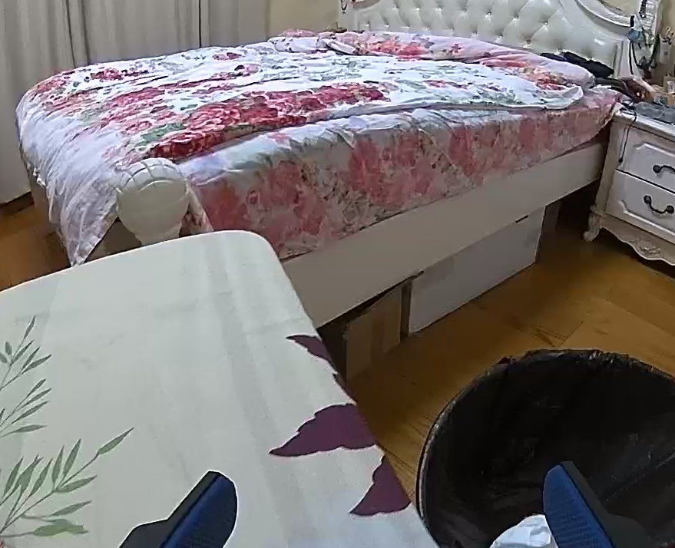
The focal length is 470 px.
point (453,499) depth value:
266 mm
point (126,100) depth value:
1048 mm
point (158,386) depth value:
227 mm
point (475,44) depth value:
1620 mm
